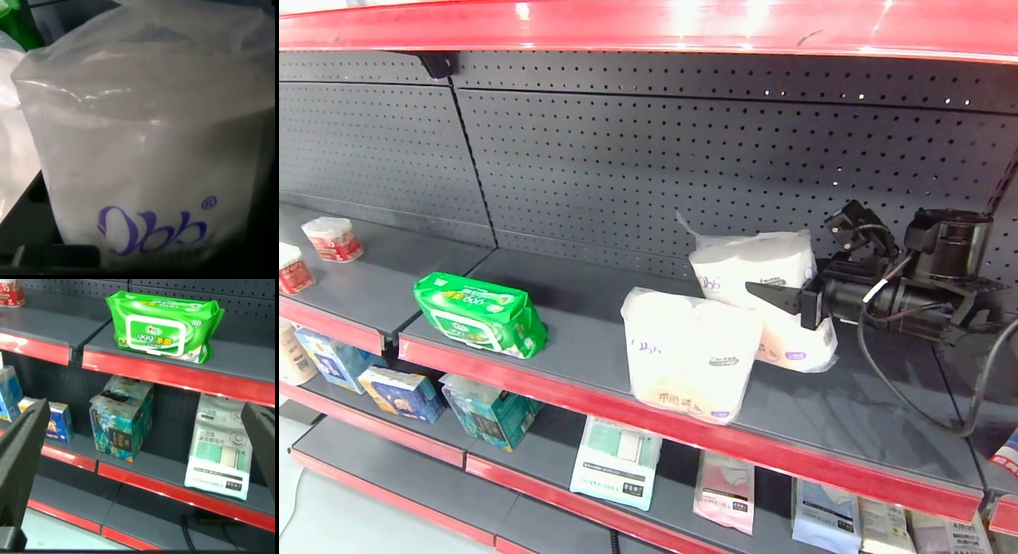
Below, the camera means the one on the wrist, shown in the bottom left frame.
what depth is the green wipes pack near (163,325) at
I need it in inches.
18
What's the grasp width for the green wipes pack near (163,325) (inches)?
4
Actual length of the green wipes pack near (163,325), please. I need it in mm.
190
